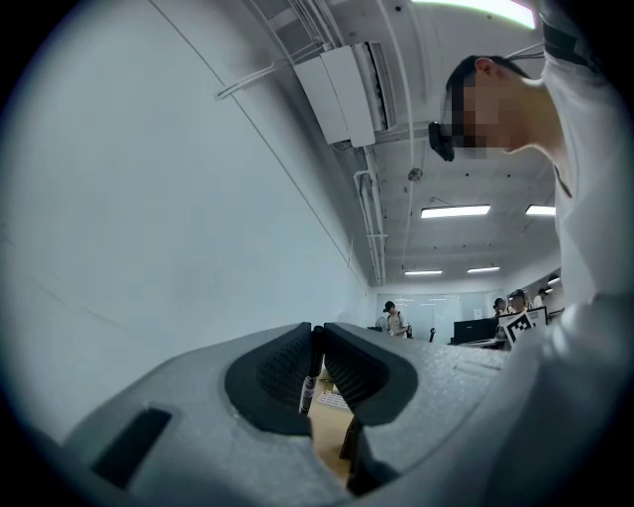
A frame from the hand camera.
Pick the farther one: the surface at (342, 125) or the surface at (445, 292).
The surface at (445, 292).
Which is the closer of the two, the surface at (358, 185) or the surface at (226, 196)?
The surface at (226, 196).
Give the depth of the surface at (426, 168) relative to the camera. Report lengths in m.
2.16 meters.
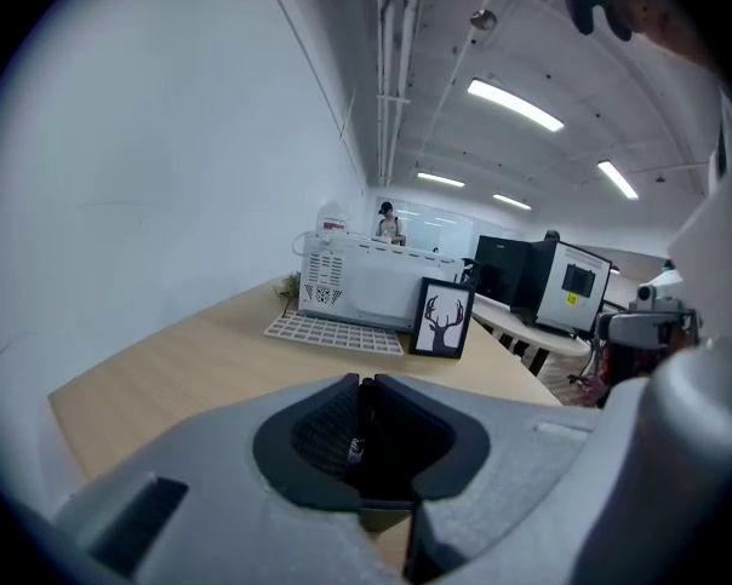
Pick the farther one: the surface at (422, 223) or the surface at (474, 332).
The surface at (422, 223).
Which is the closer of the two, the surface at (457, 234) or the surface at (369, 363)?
The surface at (369, 363).
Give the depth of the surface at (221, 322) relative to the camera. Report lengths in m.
0.42 meters.
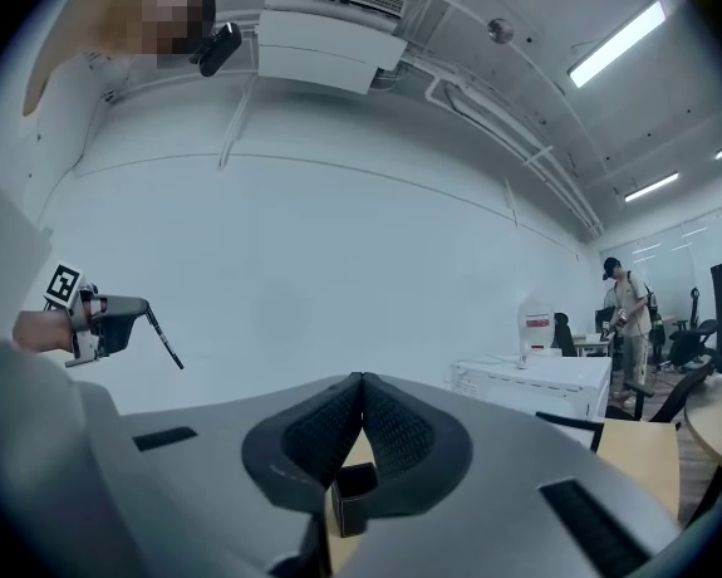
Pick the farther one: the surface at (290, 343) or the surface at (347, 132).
The surface at (347, 132).
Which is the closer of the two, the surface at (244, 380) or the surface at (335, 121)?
The surface at (244, 380).
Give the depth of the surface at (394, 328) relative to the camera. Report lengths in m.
1.04 meters.
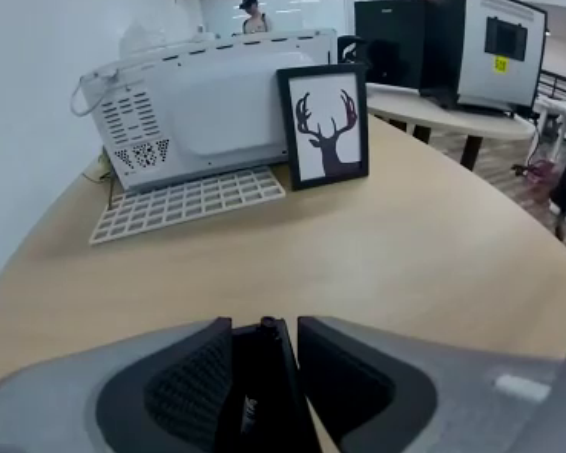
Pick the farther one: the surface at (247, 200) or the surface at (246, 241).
The surface at (247, 200).
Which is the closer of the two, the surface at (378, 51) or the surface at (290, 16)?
The surface at (378, 51).
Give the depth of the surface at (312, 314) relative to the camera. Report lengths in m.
0.24 meters.
